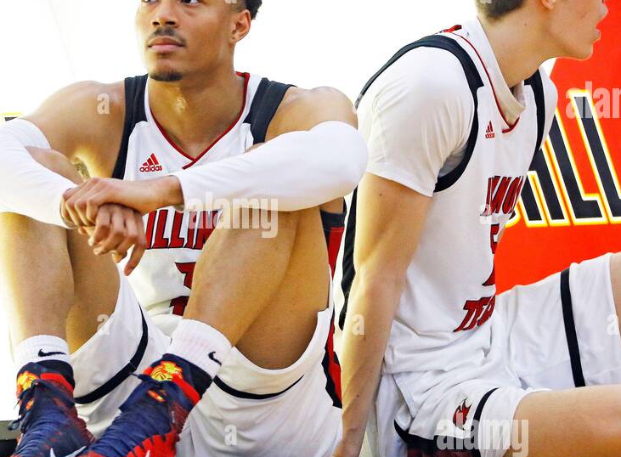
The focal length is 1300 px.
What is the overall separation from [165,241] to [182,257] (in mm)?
45

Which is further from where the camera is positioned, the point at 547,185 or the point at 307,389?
the point at 547,185

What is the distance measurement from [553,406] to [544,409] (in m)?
0.02

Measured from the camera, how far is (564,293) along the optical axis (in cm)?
256

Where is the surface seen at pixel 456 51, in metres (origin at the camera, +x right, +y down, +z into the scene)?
(0.27, -0.33, 2.44)

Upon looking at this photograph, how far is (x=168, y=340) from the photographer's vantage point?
2.32m

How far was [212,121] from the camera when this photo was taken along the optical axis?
2385mm

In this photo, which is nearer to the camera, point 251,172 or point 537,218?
point 251,172

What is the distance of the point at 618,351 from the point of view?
254cm

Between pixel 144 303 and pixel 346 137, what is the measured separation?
1.73 ft

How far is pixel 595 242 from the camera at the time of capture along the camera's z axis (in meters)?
2.76

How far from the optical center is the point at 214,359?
6.83 feet

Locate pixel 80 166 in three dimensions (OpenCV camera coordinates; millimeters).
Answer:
(-436, -117, 2456)

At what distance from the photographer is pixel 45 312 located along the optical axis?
2.10 metres

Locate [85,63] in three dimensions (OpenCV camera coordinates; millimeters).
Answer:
(-439, -323, 2530)

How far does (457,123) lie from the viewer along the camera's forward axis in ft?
7.83

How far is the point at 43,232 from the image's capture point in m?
2.14

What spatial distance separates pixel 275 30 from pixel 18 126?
64 cm

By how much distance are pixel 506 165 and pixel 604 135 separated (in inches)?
14.9

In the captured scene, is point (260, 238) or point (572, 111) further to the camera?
point (572, 111)

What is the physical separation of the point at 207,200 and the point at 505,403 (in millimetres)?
657
